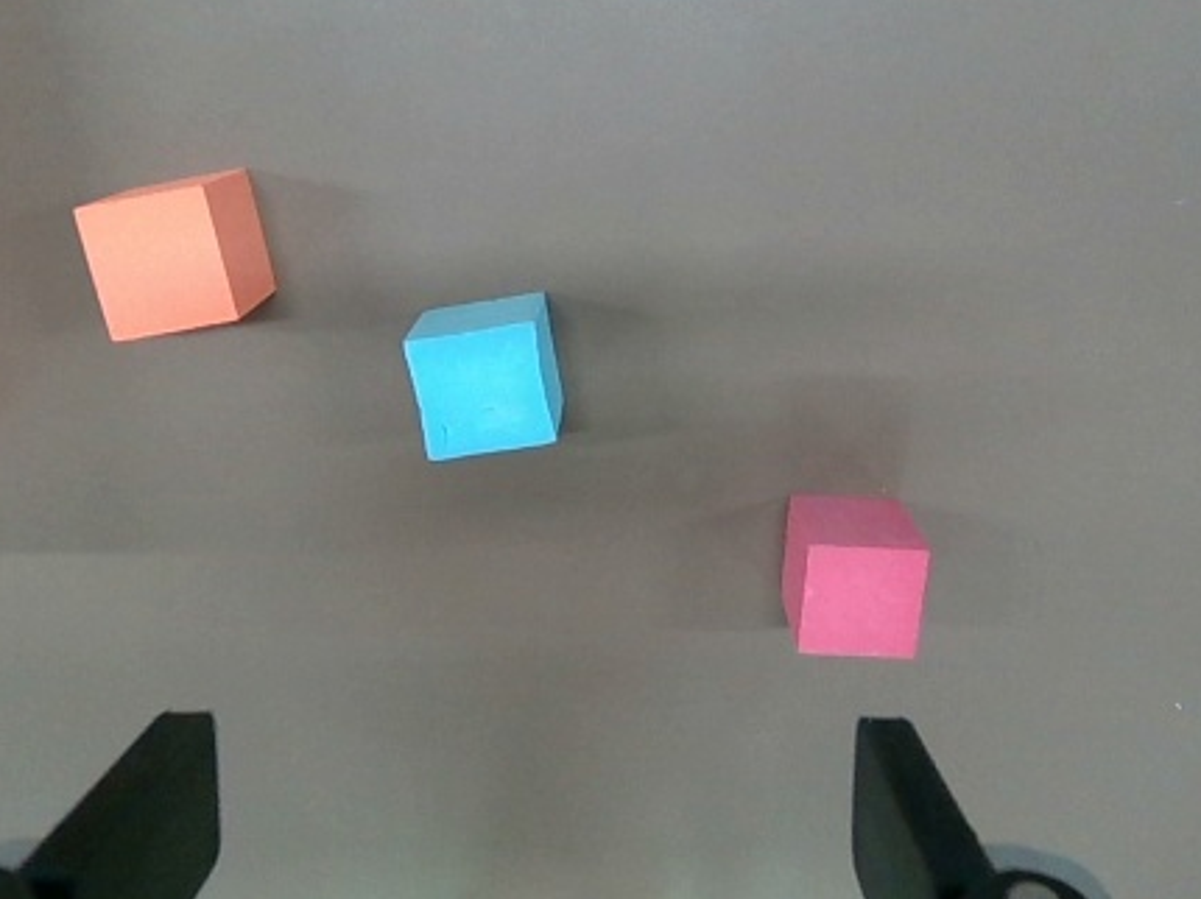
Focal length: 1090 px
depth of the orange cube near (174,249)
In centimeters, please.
47.3 cm.
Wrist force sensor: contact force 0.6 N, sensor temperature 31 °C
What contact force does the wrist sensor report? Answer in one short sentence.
The contact force is 0.6 N.
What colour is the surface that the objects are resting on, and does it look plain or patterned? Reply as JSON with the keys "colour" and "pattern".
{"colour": "grey", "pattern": "plain"}
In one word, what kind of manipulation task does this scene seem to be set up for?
Picking
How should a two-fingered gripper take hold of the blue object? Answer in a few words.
Squeeze two opposite sides gently
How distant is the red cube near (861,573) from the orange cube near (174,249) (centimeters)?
34.8 cm.
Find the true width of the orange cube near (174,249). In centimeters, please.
7.7 cm.
